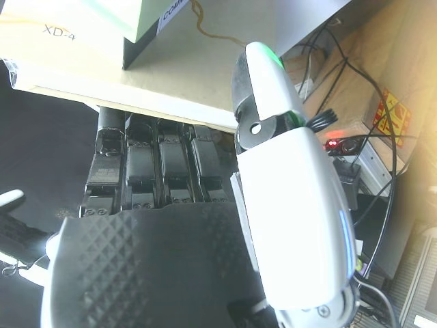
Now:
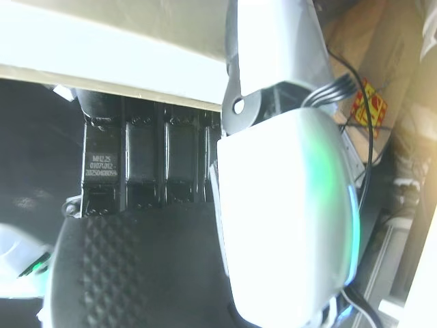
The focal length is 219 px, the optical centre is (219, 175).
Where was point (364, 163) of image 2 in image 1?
[390, 172]
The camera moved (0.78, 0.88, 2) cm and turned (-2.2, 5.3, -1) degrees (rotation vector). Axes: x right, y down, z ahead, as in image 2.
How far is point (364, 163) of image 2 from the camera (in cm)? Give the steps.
Match in image 1: (390, 172)
Lens distortion: too large to triangulate
Depth ≈ 43.3 cm
